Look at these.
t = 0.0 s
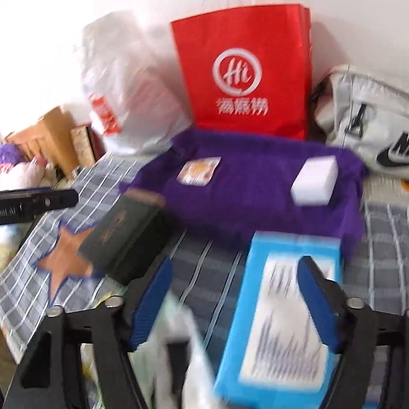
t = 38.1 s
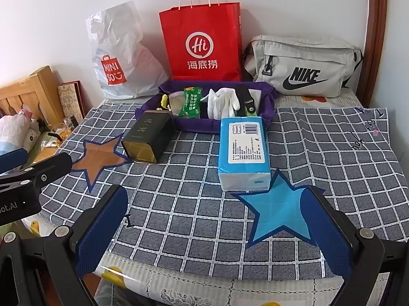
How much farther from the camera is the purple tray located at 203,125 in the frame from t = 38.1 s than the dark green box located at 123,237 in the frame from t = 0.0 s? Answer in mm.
275 mm
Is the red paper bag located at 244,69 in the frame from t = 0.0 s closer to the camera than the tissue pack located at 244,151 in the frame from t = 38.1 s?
yes
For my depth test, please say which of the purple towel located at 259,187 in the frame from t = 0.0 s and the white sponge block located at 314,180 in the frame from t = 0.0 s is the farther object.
the purple towel
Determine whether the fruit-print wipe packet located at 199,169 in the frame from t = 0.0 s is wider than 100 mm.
no
